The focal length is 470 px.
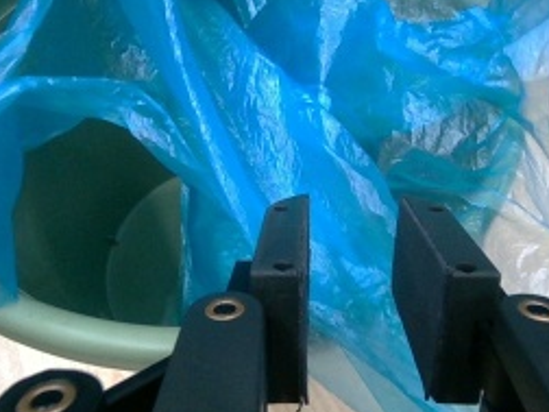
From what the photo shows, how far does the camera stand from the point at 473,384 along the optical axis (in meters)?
0.076

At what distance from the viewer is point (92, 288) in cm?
31.0

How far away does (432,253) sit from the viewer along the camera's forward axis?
80 mm

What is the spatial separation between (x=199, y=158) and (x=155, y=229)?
0.703 feet

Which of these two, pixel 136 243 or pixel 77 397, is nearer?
pixel 77 397

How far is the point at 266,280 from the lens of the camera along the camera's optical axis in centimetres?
7.4

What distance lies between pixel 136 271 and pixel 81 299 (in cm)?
4.0

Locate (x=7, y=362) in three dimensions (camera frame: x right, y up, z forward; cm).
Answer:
(-16.0, -9.5, 29.3)

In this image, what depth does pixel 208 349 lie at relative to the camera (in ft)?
0.204

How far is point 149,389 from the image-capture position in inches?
2.65

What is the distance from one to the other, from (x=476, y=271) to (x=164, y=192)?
1.009 feet

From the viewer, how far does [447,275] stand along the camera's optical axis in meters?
0.073

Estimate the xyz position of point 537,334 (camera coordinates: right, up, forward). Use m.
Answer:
(0.036, -0.018, 0.062)

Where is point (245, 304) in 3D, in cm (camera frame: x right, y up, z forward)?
(-0.4, -1.5, 7.1)

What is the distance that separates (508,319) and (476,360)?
0.041 ft

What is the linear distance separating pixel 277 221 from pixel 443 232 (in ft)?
0.104

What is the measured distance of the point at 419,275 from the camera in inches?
3.39

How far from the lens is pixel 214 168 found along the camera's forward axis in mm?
137

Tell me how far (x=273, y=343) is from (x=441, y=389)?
0.030m
